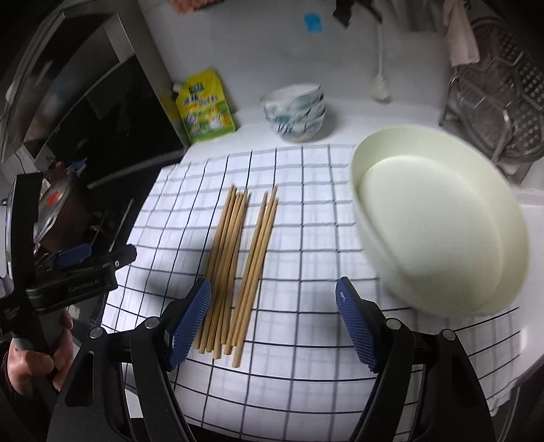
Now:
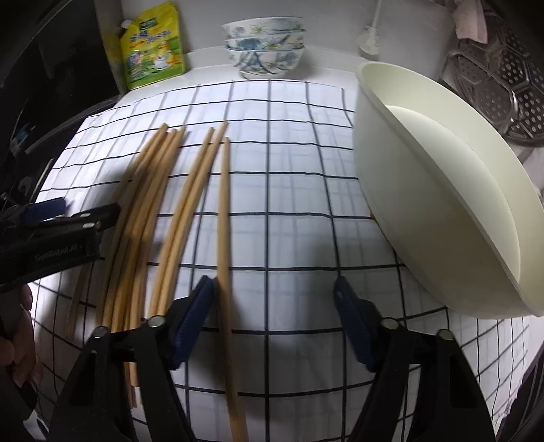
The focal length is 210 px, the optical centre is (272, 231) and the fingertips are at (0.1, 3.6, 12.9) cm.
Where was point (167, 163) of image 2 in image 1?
[240, 218]
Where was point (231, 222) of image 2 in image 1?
[279, 257]
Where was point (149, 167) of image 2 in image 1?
[230, 221]
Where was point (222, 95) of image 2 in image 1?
[270, 161]
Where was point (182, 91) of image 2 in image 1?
[240, 155]
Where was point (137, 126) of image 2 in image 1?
[211, 184]
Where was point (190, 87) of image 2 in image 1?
[245, 153]
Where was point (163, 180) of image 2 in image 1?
[239, 231]
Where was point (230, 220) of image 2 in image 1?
[279, 255]
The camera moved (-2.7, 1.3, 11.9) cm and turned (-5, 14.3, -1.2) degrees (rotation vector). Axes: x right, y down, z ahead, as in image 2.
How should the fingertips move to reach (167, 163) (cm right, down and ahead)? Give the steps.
Same point in image 1: (240, 218)
Lens distortion: too large to triangulate
Estimated depth ≈ 16.3 cm
Right of the camera ≈ -9.5 cm
Down from the camera ≈ -6.1 cm
Offset = (right, down, depth) - fingertips = (-9.5, -6.1, 16.3) - (0.1, 3.6, 12.9) = (-9.6, -9.7, 3.4) cm
If I closed now, would that point be between the fingertips? no
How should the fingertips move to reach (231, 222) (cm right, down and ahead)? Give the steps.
Same point in image 1: (279, 257)
Lens distortion: too large to triangulate
Estimated depth ≈ 14.1 cm
Right of the camera = (x - centre x) × depth / focal length = (231 - 272) × 14.1 / 210 = -2.8 cm
Down from the camera = (y - centre y) × depth / focal length = (222 - 231) × 14.1 / 210 = -0.6 cm
Offset = (right, down, depth) - fingertips = (-2.8, -0.6, 14.1) - (0.1, 3.6, 12.9) = (-2.9, -4.2, 1.2) cm
If I closed now, would that point be between the fingertips? no
